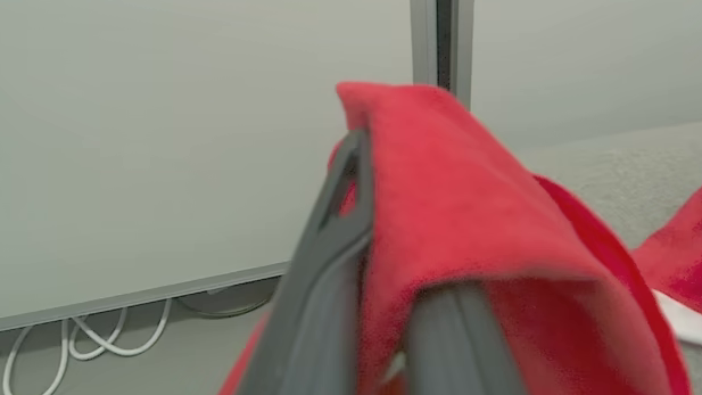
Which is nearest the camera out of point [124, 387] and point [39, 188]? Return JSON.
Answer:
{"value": "point [39, 188]"}
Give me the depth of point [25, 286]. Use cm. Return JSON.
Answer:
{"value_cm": 69.6}
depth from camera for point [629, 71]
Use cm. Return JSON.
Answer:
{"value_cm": 68.0}
